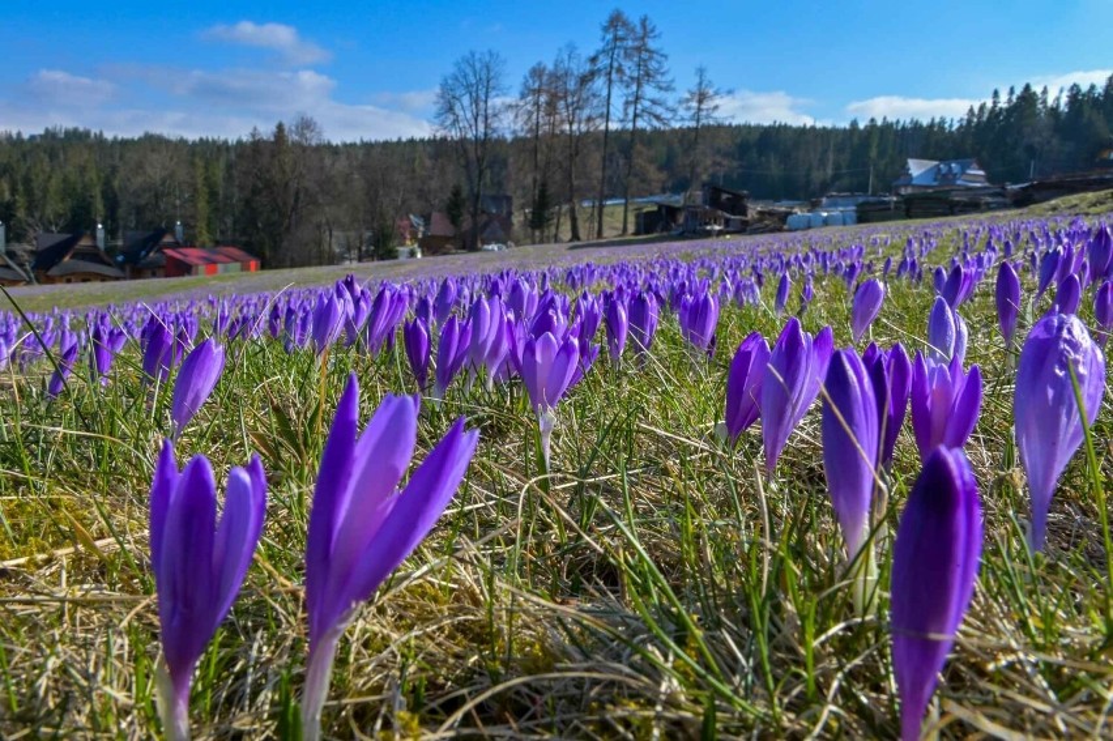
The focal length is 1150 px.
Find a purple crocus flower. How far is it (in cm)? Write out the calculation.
Pixel: (1053, 405)
Opposite edges: (1032, 549), (1066, 314)
Span in pixels = √((1066 − 1032)² + (549 − 314)²) = 237 px
True span ≈ 4.3 cm
Depth = focal length × true span ÷ span in pixels = 1150 × 4.3 ÷ 237 = 20.9 cm
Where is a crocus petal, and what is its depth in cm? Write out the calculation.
Pixel: (329, 499)
Opposite edges: (311, 641), (353, 374)
Span in pixels = √((353 − 311)² + (641 − 374)²) = 270 px
True span ≈ 4.8 cm
Depth = focal length × true span ÷ span in pixels = 1150 × 4.8 ÷ 270 = 20.4 cm
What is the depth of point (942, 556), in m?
0.203
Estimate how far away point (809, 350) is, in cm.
20.9
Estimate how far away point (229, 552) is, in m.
0.203
